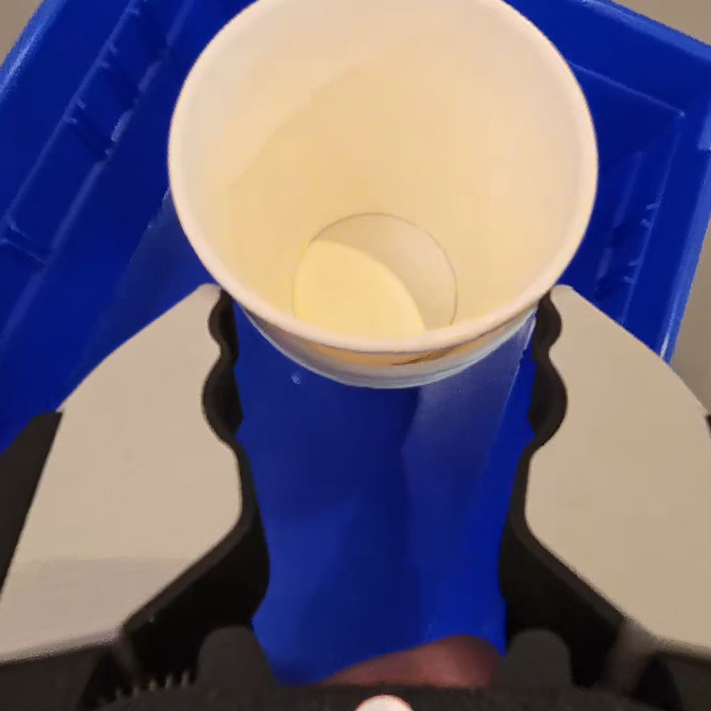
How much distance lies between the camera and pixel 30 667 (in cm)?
6.1

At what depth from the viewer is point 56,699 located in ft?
0.19

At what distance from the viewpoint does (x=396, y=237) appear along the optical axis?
168 millimetres

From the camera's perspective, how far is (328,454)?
26.1 centimetres

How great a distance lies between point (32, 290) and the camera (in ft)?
0.71

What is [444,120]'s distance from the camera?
0.14 metres

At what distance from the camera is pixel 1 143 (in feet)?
0.59

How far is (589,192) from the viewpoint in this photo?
11.1cm

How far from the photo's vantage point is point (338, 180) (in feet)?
0.51
